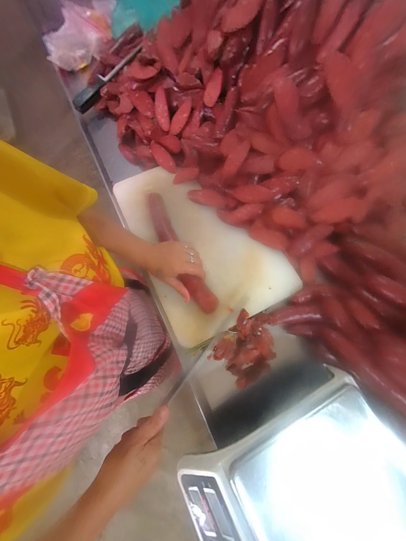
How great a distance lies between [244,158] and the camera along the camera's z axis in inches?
15.28

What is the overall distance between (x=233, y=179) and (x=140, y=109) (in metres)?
0.316

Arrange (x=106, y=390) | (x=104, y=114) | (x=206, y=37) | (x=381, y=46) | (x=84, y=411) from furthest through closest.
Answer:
(x=104, y=114) → (x=206, y=37) → (x=381, y=46) → (x=106, y=390) → (x=84, y=411)

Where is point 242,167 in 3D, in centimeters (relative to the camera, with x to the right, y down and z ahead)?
(8.8, -23.1, 39.6)

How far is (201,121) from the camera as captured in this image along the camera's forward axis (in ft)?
1.378

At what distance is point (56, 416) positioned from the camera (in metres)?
0.148

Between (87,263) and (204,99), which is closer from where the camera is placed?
(87,263)

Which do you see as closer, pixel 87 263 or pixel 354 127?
pixel 87 263

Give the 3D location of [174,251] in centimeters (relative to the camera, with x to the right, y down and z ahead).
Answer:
(-5.5, -3.6, 33.6)

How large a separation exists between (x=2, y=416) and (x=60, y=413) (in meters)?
0.036

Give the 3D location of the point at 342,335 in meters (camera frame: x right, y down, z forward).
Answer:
(0.256, 0.120, 0.326)

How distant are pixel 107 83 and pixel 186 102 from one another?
319 millimetres

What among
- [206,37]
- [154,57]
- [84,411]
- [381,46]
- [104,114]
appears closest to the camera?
[84,411]

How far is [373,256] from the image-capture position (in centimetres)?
38.0

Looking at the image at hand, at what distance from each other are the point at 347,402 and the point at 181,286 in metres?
0.314

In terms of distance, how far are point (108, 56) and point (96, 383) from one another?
90.2 cm

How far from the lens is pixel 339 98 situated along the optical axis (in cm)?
31.5

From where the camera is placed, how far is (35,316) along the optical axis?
0.160 metres

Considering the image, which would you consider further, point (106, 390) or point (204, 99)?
point (204, 99)

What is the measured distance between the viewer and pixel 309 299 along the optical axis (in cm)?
37.1

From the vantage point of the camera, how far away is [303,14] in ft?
0.997

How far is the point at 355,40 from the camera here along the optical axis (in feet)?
0.934

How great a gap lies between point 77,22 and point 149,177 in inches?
22.61
